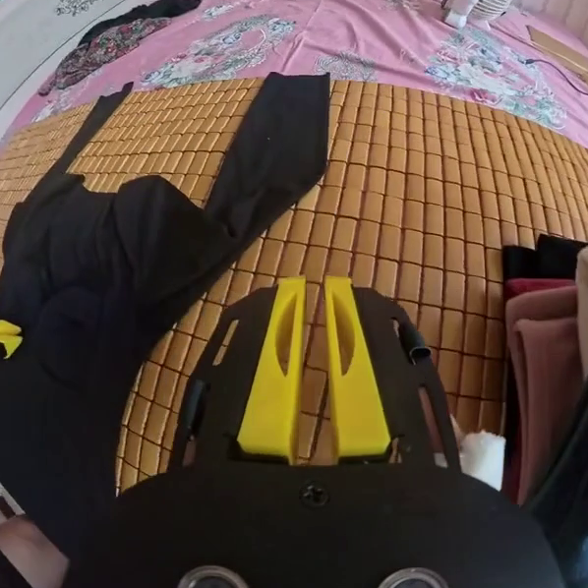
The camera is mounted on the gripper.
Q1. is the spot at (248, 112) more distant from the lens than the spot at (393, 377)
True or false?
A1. True.

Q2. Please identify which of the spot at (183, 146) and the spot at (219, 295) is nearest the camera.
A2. spot at (219, 295)

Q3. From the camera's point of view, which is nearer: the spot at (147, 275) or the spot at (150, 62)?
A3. spot at (147, 275)

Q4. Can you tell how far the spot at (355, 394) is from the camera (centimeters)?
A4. 6.9

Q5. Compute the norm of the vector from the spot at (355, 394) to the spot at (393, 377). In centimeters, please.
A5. 1.2

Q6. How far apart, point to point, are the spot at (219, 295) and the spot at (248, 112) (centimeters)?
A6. 25.7

